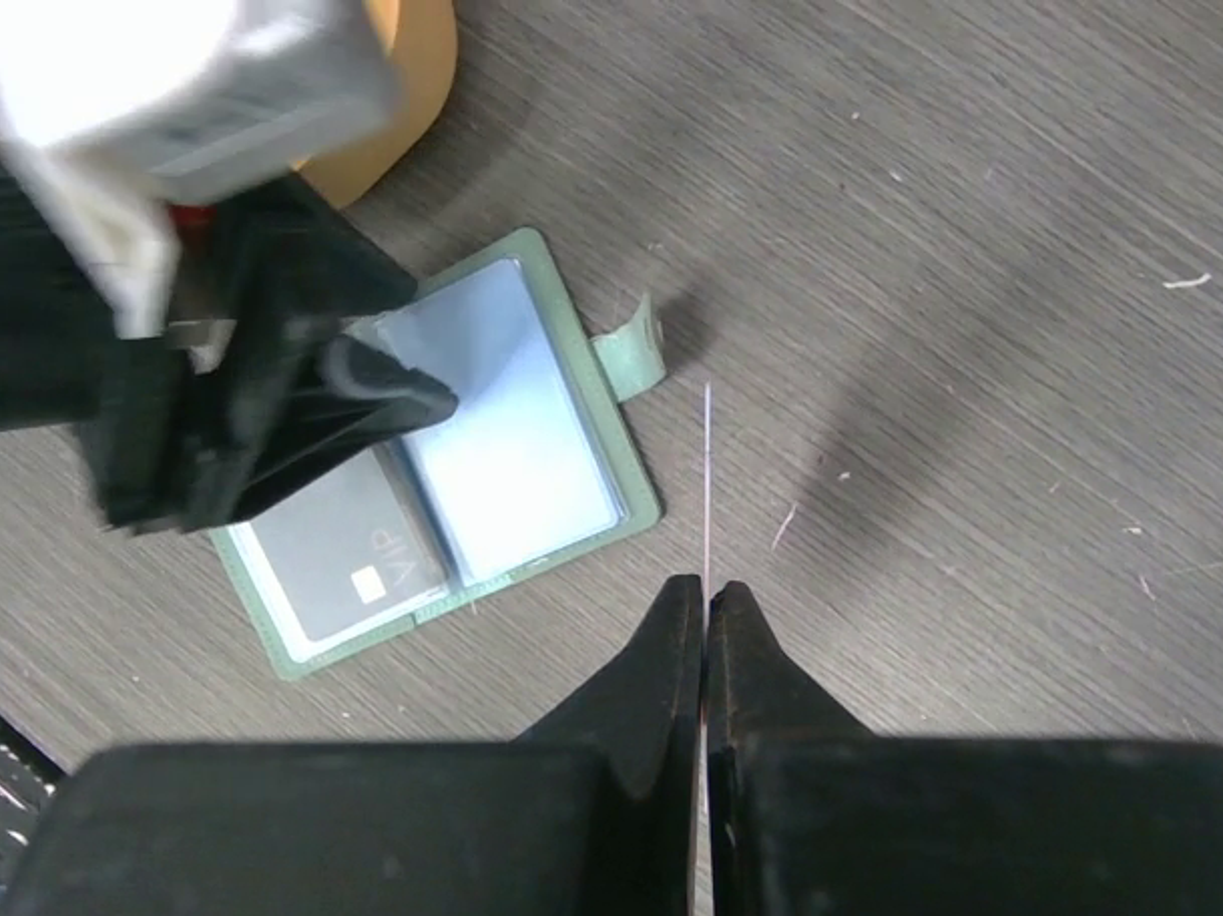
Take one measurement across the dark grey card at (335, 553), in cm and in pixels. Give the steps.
Physical size ~ 5.3 cm
Opposite edges: (277, 583), (416, 513)
Apparent size = sqrt((416 - 277)**2 + (583 - 513)**2) = 156 px
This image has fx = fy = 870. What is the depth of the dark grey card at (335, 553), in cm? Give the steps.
Distance from the camera = focal length * physical size / apparent size = 870 * 5.3 / 156 = 29.6 cm
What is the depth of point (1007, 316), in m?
0.26
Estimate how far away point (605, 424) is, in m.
0.28
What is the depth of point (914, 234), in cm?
25.8
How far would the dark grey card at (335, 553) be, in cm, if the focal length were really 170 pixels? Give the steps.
Distance from the camera = focal length * physical size / apparent size = 170 * 5.3 / 156 = 5.8 cm
